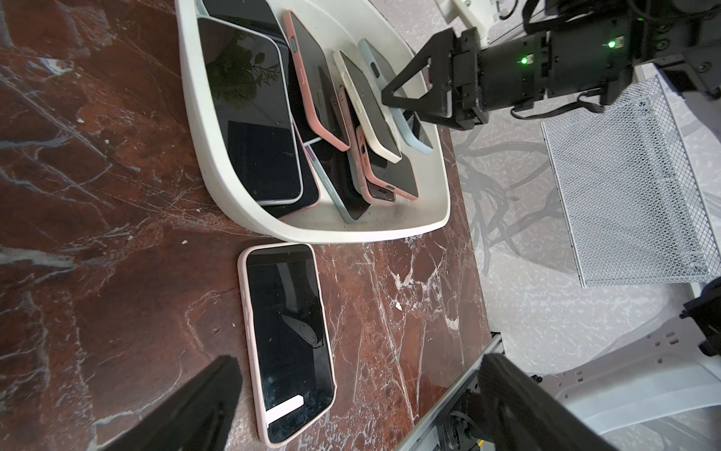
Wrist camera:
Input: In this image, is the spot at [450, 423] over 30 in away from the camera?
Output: no
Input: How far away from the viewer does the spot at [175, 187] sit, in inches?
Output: 7.5 in
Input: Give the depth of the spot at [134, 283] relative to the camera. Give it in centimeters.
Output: 16.3 cm
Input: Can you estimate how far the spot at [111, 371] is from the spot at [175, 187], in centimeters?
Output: 11.5 cm
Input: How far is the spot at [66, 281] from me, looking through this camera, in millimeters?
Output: 142 mm
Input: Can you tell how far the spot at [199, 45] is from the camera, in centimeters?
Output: 14.4 cm
